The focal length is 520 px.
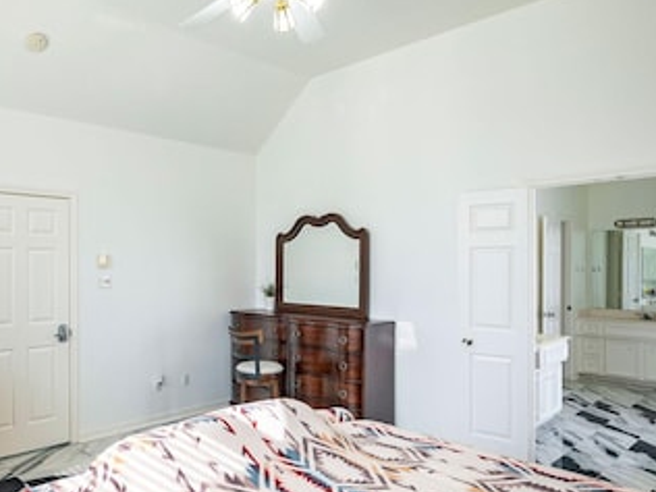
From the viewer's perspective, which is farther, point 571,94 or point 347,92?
point 347,92

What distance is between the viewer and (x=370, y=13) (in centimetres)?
391

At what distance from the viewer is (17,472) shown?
3.26 metres

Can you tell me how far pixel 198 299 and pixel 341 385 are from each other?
1695mm

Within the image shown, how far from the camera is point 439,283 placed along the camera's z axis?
4.47 metres

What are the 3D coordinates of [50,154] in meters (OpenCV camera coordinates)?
(-2.29, -0.76, 3.89)

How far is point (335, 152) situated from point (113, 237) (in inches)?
87.6

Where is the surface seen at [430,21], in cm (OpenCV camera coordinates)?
(69, -166, 418)

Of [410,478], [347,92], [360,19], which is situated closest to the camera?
[410,478]

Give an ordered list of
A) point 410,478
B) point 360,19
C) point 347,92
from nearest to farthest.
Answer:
point 410,478 → point 360,19 → point 347,92

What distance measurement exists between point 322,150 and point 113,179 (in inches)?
79.7

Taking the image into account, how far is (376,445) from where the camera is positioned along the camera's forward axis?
2366 mm

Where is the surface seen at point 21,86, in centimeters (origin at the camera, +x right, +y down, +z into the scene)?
(-229, -121, 350)

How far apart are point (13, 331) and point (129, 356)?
3.61 ft

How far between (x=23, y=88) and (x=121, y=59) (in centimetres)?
77

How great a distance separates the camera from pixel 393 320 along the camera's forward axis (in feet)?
15.2

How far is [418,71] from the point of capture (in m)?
4.58

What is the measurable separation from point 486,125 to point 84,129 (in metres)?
3.23

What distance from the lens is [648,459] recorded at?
4.47 m

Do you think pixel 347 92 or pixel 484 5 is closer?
pixel 484 5

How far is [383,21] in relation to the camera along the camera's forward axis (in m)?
4.07

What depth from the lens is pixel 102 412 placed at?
4.16 m

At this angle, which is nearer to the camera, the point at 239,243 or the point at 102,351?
the point at 102,351
